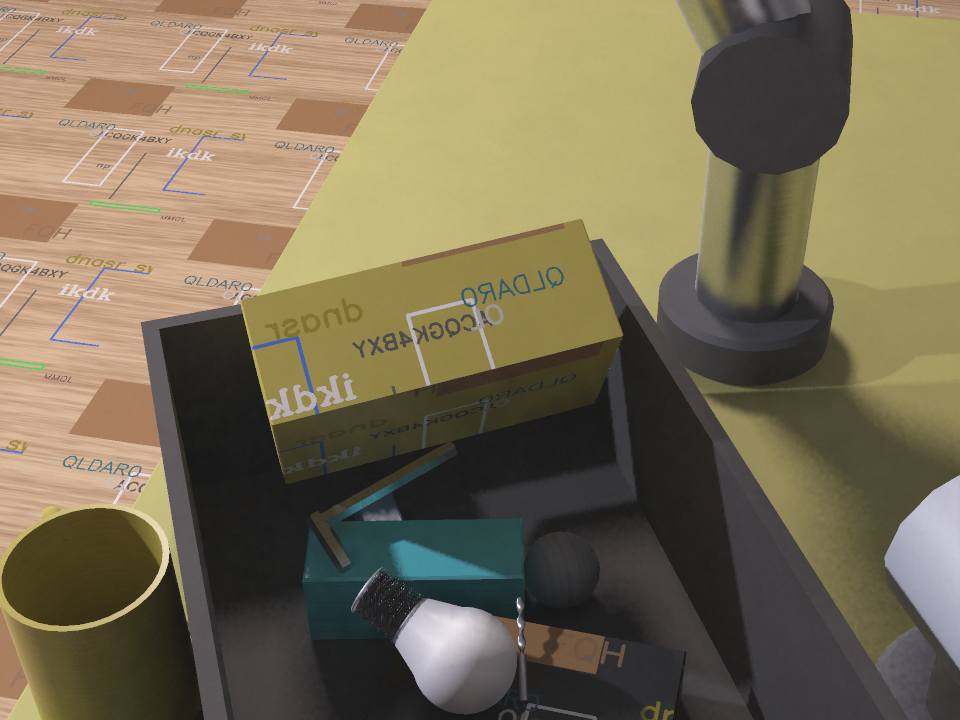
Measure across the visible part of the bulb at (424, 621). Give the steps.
True size ≈ 8.0 cm
Edges: (375, 572), (501, 698)
Apparent size = sqrt((501 - 375)^2 + (698 - 572)^2) = 178 px
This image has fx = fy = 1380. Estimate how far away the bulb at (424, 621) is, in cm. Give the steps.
Depth = focal length * true size / apparent size = 1380 * 8.0 / 178 = 62.0 cm
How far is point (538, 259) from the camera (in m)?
0.656
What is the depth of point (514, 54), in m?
1.226
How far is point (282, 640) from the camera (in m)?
0.715
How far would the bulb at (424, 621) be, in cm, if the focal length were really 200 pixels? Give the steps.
Depth = focal length * true size / apparent size = 200 * 8.0 / 178 = 9.0 cm
